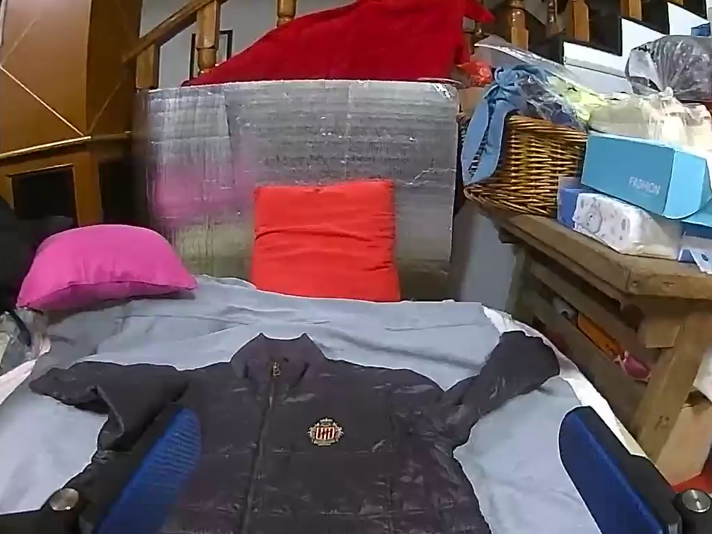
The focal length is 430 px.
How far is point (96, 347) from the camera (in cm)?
79.6
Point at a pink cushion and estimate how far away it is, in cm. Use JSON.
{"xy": [84, 267], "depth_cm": 74.7}
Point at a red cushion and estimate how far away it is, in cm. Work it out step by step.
Location: (323, 241)
Endpoints: (254, 241), (394, 241)
Apparent size = 394 − 254 = 140 px
Physical size ≈ 40.0 cm
Distance = focal length × physical size / apparent size = 430 × 40.0 / 140 = 122.9 cm
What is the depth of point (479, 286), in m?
1.457
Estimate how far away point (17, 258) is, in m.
0.726
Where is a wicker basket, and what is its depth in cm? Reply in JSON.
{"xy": [542, 152], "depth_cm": 86.4}
